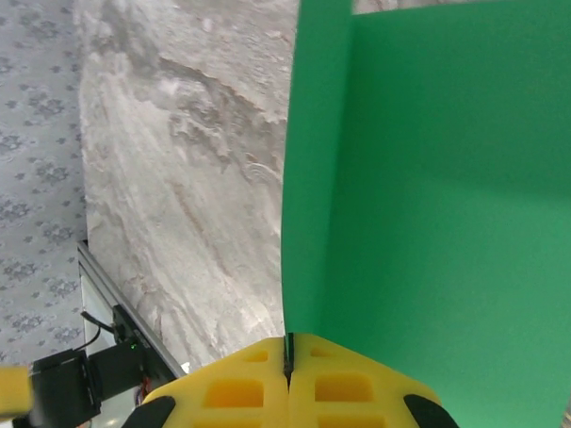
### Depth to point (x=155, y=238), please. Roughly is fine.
17 inches

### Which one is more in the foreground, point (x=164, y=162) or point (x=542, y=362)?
point (x=542, y=362)

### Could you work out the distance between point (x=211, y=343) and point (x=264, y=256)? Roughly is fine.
6 inches

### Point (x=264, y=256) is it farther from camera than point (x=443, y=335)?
yes

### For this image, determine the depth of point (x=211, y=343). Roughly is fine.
14 inches

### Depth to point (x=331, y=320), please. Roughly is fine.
8 inches

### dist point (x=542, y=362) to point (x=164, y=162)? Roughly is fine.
14 inches

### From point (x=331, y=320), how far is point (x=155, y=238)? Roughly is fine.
11 inches

